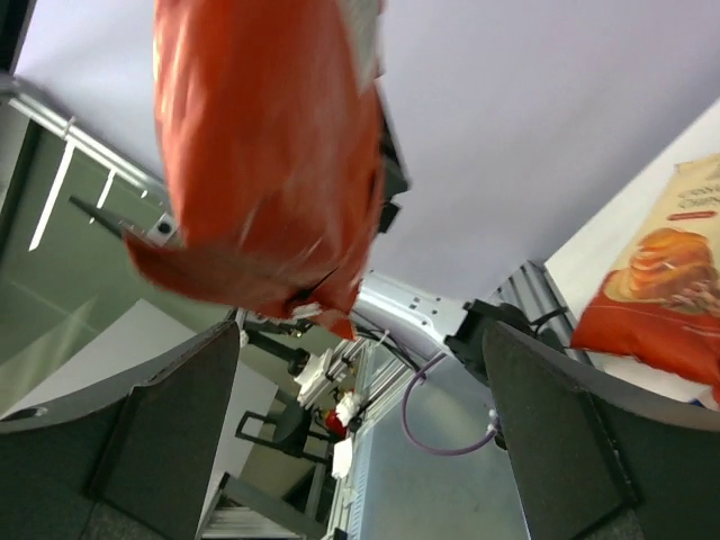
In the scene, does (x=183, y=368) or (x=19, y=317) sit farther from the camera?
(x=19, y=317)

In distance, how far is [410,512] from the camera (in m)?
0.649

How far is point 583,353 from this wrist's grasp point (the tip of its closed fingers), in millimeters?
478

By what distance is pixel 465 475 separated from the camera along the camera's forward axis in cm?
59.2

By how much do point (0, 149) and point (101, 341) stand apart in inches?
42.97

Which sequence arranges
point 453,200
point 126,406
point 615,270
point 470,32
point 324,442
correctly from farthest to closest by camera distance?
point 324,442, point 453,200, point 470,32, point 615,270, point 126,406

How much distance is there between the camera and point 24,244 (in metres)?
2.601

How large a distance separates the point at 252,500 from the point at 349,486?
1.273 m

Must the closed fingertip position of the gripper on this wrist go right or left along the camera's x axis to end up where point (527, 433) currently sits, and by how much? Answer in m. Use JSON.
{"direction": "right", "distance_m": 0.043}

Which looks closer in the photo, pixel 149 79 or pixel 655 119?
pixel 655 119

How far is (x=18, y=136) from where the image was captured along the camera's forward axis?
88.05 inches

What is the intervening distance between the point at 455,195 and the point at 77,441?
2.414ft

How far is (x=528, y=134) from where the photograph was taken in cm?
69.6

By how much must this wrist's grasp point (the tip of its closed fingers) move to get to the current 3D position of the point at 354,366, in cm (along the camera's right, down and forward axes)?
(-2.9, 27.0, 124.7)

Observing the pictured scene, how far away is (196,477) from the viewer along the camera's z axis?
0.113 m

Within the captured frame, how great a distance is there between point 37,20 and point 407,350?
86.2 cm

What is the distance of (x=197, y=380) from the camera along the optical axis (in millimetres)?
113

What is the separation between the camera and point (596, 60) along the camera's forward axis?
638mm

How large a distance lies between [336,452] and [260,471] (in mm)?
1807

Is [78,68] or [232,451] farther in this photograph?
[232,451]

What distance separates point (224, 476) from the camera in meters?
2.073

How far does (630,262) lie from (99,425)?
20.99 inches

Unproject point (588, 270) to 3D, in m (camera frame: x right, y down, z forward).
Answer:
(0.323, -0.006, 0.631)

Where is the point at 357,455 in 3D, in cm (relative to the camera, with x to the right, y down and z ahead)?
(-1.6, 38.2, 93.1)

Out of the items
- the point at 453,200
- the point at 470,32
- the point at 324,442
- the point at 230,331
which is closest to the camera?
the point at 230,331

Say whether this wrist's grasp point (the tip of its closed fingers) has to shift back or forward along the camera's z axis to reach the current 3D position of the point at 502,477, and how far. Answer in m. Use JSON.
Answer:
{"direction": "forward", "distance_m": 0.380}

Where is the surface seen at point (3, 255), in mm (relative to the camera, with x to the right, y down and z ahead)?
(-2185, -115, 2638)
